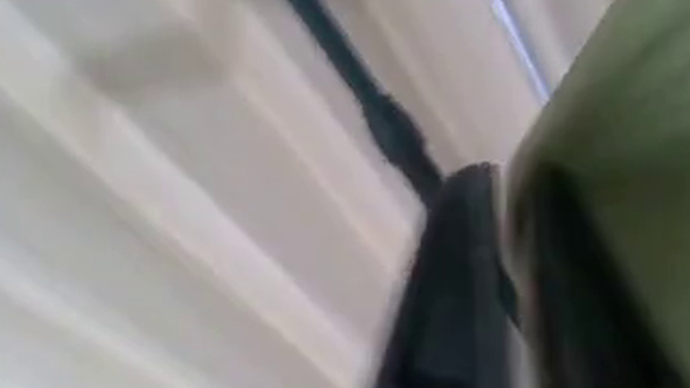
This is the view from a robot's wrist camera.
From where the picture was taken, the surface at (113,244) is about 31.5 in away.
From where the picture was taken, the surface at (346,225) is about 31.7 in away.
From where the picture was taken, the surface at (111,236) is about 31.2 in away.
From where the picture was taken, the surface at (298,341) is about 36.5 in away.
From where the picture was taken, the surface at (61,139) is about 27.7 in away.
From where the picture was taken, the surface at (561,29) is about 27.5 in away.
